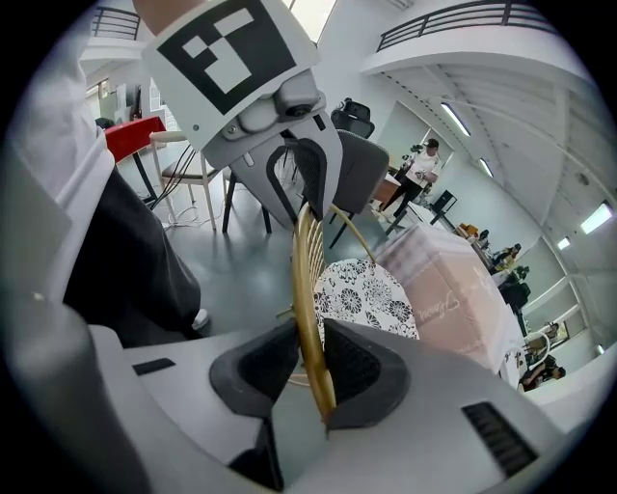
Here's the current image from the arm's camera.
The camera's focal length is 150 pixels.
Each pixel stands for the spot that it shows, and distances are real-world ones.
(1) Tell me how far it is between pixel (258,272) and pixel (426,300).
Solution: 0.861 m.
(2) Tell me how far it is between pixel (205,314) and pixel (218,147).
Solution: 0.814 m.
(3) Tell me how far it is between pixel (229,137) and pixel (439,203).
Solution: 6.662 m.
(4) depth from camera for pixel (426,300)
Solution: 0.430 m.
(5) Is pixel (218,147) or is pixel (235,198) the farther one from the camera?
Solution: Pixel (235,198).
(6) What's the depth of pixel (205,314) in this frame?
Solution: 0.609 m.
